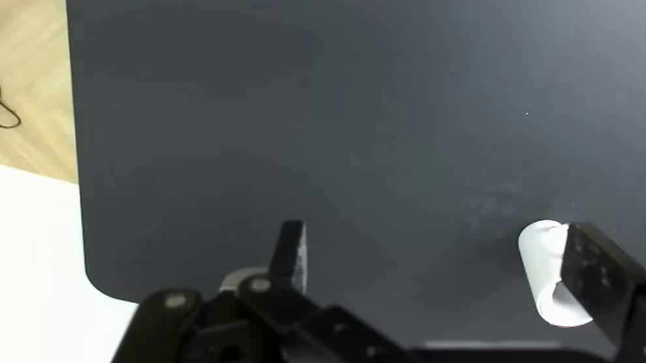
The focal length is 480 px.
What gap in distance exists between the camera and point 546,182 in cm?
64.0

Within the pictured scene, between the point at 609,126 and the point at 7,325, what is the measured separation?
4.787 ft

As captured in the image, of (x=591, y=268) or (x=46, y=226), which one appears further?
(x=46, y=226)

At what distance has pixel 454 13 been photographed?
54.5 centimetres

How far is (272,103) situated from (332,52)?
0.10m

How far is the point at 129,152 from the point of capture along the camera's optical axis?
0.69 m

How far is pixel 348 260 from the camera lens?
2.434 feet

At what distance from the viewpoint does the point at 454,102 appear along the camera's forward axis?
23.54 inches

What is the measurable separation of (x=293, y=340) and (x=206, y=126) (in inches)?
23.16

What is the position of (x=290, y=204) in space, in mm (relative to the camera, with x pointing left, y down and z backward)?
(46, 34, -702)

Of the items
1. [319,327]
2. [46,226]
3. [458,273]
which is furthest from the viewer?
[46,226]

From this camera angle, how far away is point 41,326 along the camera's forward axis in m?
1.31

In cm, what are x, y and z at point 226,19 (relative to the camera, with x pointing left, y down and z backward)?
(11.4, -19.3, -57.7)

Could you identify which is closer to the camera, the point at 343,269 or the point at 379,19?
the point at 379,19

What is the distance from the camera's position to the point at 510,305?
0.76 m

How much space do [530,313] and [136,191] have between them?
2.104 feet

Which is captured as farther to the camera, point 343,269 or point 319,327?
point 343,269

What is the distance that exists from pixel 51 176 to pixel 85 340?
0.65m

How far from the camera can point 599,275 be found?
0.13 m

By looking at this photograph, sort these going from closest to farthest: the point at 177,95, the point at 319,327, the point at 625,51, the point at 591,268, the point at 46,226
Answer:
1. the point at 319,327
2. the point at 591,268
3. the point at 625,51
4. the point at 177,95
5. the point at 46,226

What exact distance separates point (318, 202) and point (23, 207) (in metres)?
1.31

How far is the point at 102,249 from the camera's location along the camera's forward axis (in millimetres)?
782

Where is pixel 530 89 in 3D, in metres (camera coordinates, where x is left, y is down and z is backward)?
(-0.256, -0.113, -0.580)
